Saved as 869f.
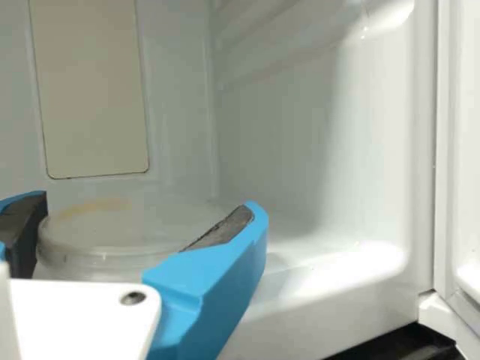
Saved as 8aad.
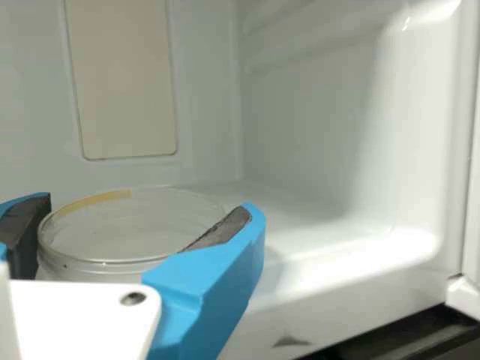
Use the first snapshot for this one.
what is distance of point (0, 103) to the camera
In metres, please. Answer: That's 0.285 m.
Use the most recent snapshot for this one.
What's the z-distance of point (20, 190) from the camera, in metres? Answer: 0.314 m or so.
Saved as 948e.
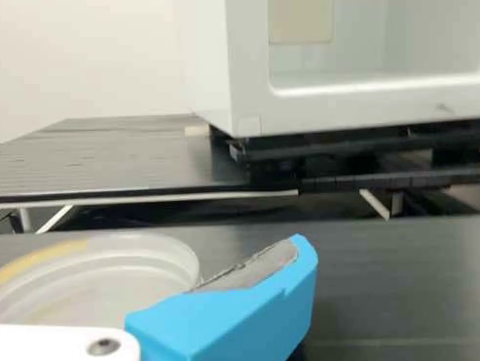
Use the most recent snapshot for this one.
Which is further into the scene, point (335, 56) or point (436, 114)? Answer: point (335, 56)
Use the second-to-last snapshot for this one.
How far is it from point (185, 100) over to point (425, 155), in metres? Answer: They're about 0.244 m apart.
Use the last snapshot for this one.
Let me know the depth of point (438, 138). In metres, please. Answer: I'd estimate 0.392 m.
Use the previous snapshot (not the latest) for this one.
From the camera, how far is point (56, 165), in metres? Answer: 0.322 m.
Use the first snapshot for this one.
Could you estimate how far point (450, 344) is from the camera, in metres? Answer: Point (450, 344) sits about 0.161 m away.
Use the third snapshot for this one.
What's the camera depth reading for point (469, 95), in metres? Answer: Approximately 0.387 m.
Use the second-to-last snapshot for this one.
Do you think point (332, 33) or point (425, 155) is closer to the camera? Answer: Point (425, 155) is closer.
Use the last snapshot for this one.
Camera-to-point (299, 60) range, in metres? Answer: Approximately 0.601 m.
